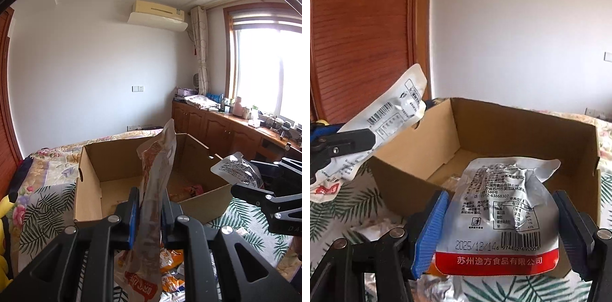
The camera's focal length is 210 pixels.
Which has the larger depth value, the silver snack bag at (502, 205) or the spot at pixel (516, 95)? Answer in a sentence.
Of the silver snack bag at (502, 205) and the spot at pixel (516, 95), the one with the larger depth is the spot at pixel (516, 95).
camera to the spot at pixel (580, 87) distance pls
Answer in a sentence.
The camera is separated from the spot at pixel (580, 87) by 167.0 cm.
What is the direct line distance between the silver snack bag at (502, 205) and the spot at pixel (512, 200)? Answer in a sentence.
From the silver snack bag at (502, 205) to the spot at pixel (512, 200) it is 0.6 cm.
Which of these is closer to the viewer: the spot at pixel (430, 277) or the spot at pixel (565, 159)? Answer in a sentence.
Looking at the spot at pixel (430, 277) and the spot at pixel (565, 159), the camera sits closer to the spot at pixel (430, 277).
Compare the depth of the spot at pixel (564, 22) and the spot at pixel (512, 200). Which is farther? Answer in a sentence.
Seen from the camera, of the spot at pixel (564, 22) and the spot at pixel (512, 200) the further one is the spot at pixel (564, 22).
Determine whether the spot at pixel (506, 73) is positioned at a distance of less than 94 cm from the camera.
no
